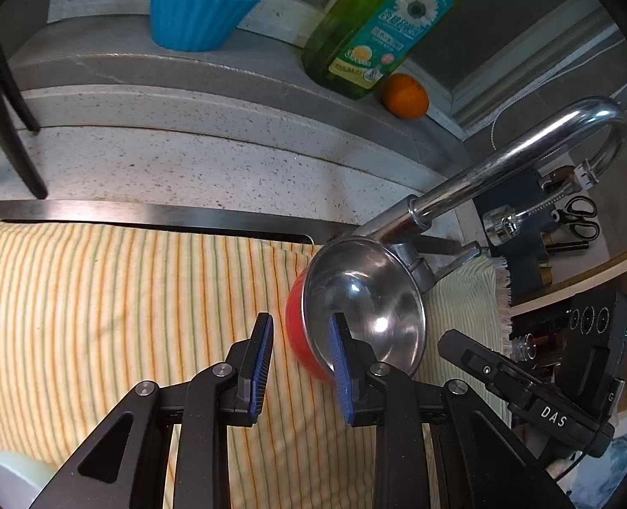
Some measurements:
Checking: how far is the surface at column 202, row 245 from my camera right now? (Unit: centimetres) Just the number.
18.0

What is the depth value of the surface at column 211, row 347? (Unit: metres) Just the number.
0.153

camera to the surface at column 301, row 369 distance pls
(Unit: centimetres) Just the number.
18.0

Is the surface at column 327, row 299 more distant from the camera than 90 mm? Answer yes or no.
Yes

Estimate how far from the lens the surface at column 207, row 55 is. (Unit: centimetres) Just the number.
17.6

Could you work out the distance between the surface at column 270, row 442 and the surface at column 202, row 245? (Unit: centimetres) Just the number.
15.4

